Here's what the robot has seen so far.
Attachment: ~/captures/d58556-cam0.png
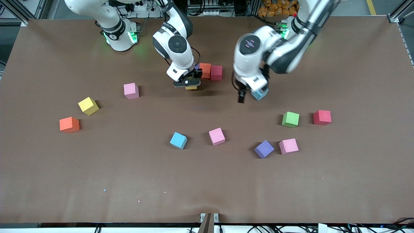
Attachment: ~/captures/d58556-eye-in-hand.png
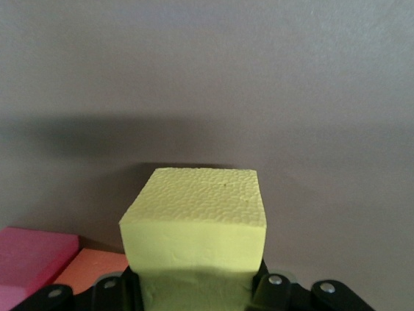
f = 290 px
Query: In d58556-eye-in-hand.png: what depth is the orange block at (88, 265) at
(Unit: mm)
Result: 218 millimeters from the camera.
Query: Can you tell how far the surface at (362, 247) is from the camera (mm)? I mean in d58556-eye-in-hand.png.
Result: Around 211 millimeters.
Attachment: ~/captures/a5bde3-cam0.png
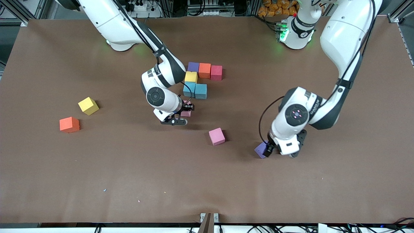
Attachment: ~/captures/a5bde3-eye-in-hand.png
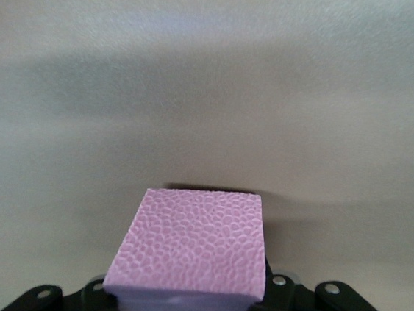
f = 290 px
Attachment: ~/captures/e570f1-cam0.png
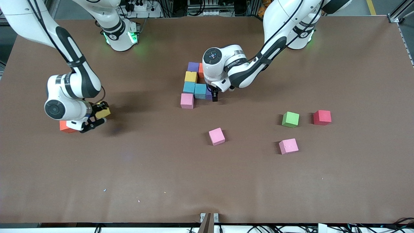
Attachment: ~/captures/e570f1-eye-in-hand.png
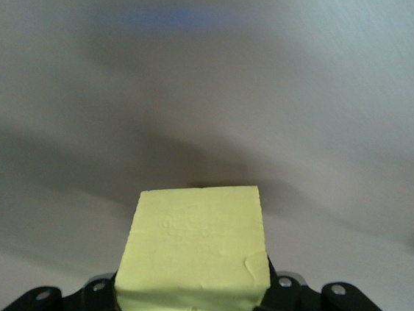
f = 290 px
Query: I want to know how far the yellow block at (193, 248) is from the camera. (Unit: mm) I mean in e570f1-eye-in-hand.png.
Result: Around 124 millimeters.
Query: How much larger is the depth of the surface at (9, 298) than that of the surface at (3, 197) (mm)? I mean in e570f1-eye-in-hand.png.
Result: Something like 59 millimeters.
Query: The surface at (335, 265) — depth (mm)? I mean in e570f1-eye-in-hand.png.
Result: The depth is 200 millimeters.
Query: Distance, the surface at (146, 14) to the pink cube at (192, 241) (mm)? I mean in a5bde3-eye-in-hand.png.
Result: Close to 102 millimeters.
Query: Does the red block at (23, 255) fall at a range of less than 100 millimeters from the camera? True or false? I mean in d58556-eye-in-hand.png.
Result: false
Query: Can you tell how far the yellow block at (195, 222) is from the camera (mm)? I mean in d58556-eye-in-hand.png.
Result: Depth: 108 millimeters.
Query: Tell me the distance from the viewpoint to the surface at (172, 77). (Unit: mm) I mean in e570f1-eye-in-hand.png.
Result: It's about 151 millimeters away.
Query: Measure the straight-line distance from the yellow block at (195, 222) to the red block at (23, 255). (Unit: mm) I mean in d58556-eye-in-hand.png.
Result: Approximately 160 millimeters.
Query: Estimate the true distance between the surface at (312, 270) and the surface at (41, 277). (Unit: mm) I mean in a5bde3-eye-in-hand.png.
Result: They're about 188 millimeters apart.
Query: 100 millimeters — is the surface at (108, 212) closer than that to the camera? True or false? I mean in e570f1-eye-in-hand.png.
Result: false
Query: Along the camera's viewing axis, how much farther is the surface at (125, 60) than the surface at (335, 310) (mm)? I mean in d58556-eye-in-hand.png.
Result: That's about 93 millimeters.
